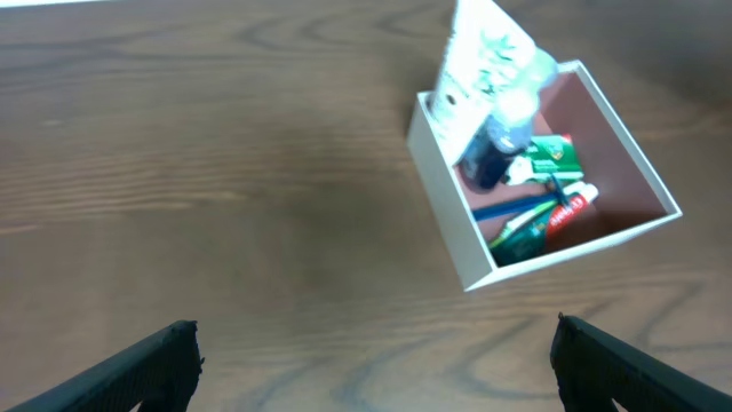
What distance is the box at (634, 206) from the camera at? I'd estimate 37.8 cm.
What's the horizontal offset of the box from the tool tip in this view? 27.2 cm right.
